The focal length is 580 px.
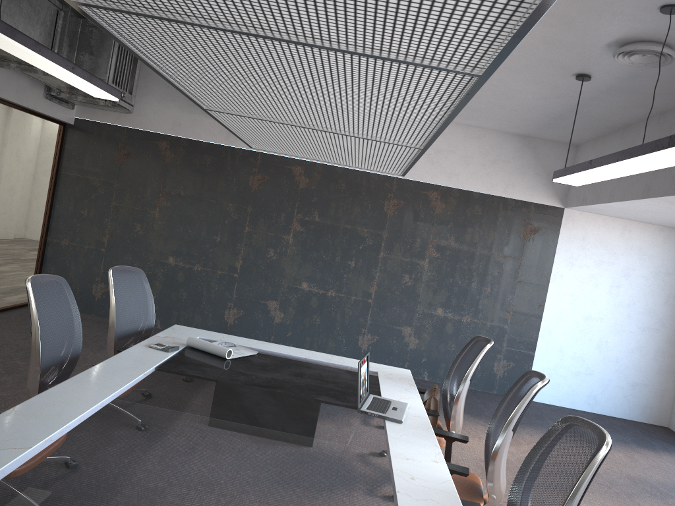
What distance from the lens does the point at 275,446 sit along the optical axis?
8.46 ft

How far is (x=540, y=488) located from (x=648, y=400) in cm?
627

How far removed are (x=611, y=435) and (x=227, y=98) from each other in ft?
19.3

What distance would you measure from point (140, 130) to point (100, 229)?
4.61 feet

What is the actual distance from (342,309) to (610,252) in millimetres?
3538

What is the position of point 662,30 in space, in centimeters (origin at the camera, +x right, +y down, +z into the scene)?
(206, -141, 370)

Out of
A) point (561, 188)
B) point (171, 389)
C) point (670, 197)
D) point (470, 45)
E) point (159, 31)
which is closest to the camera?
point (470, 45)

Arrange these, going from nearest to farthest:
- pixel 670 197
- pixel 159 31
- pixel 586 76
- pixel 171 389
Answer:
pixel 159 31 → pixel 171 389 → pixel 586 76 → pixel 670 197

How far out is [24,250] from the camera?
289 inches

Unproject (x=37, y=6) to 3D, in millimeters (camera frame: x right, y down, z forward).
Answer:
(-2512, -2070, 4901)

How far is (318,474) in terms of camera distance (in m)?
2.37

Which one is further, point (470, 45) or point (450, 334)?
point (450, 334)

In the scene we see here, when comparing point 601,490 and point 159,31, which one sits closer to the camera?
point 159,31

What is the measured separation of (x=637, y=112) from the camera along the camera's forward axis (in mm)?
5566

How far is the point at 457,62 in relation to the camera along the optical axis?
1.81 meters

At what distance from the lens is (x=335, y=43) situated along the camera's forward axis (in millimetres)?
1829

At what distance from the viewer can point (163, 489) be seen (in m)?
2.02

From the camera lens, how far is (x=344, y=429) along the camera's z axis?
2.96m

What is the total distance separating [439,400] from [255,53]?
2.84 meters

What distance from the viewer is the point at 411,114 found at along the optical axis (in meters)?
2.67

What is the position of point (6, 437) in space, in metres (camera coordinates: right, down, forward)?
(-1.23, 0.69, 2.17)

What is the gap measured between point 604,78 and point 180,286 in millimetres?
5511

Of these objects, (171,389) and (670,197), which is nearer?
(171,389)
